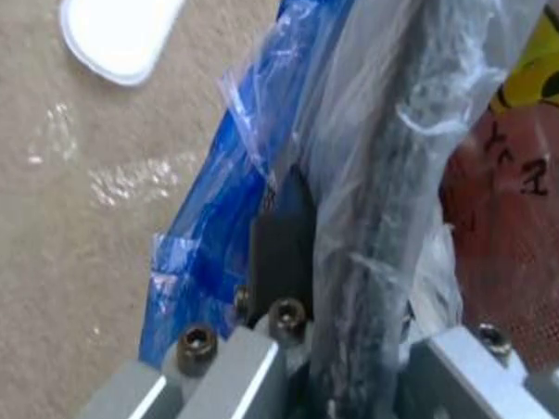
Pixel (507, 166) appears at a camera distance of 0.200 m.
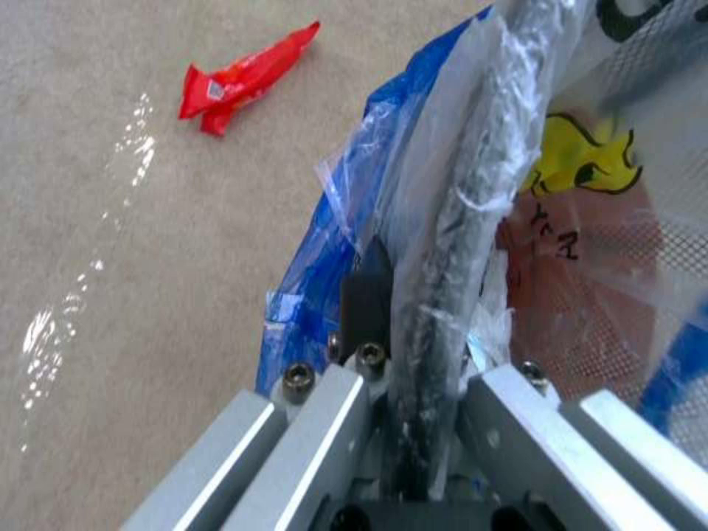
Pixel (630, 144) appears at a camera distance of 0.164 m.
